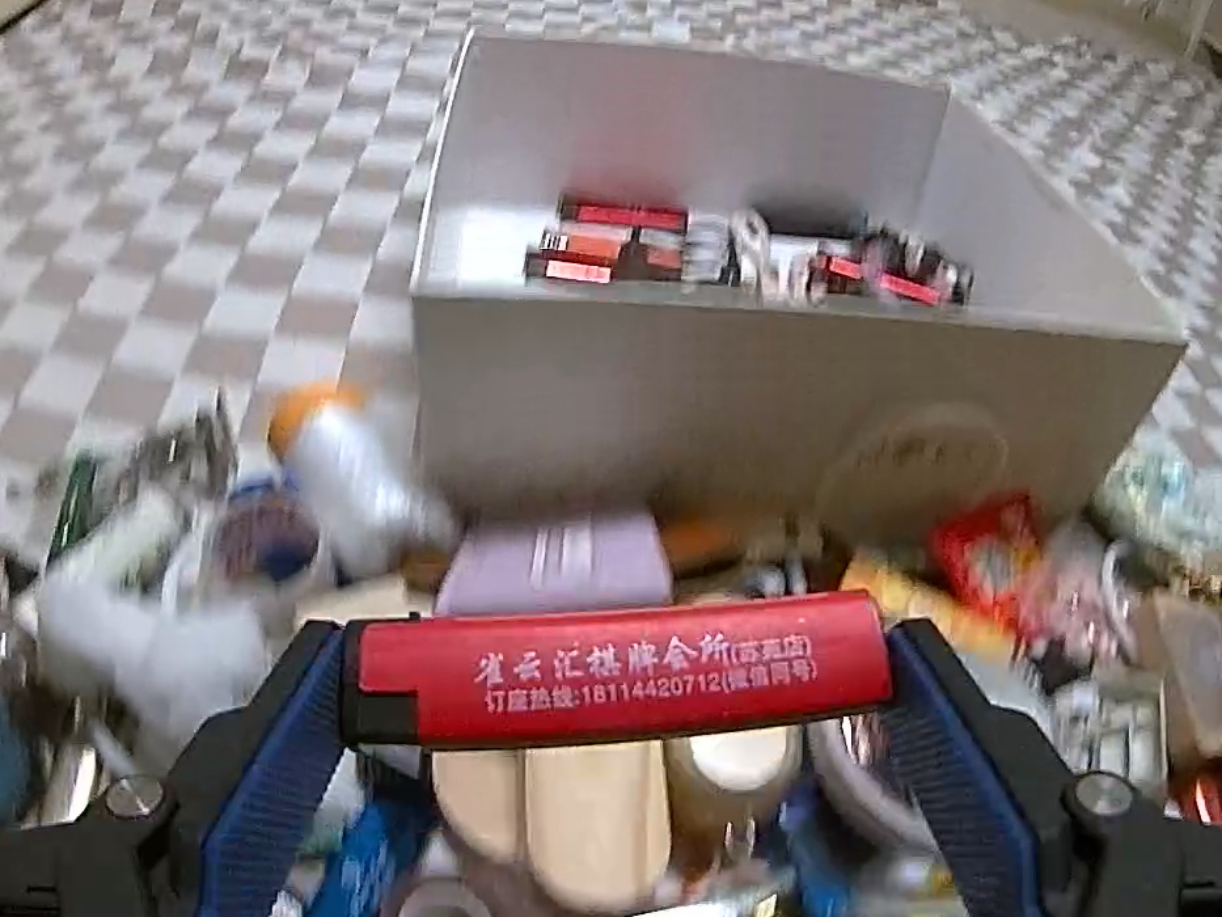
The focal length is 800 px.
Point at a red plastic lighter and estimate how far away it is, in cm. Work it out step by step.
Location: (620, 673)
Edge pixels: (610, 612), (618, 742)
Span in pixels = sqrt((618 - 610)**2 + (742 - 612)**2) = 130 px
True span ~ 1.8 cm
Depth = focal length * true span / span in pixels = 800 * 1.8 / 130 = 11.1 cm
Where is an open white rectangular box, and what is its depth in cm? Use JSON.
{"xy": [790, 360], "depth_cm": 25.8}
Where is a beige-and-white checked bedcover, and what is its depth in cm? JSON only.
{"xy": [93, 177], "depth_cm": 45.1}
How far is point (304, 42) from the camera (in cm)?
64.0
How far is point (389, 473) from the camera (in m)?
0.27
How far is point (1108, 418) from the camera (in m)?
0.29
